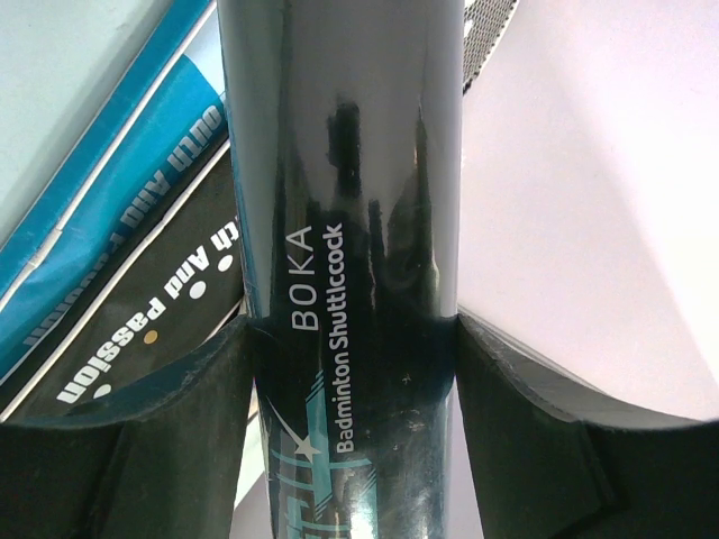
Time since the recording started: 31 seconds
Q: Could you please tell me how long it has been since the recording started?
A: 31 seconds
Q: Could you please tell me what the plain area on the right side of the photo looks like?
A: A smooth, pale, whitish surface
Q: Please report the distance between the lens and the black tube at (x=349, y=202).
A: 4.2 in
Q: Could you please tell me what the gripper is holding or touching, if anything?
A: A black badminton shuttlecock tube
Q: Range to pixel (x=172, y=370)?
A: 3.7 in
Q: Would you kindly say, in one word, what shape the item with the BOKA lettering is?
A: Cylindrical
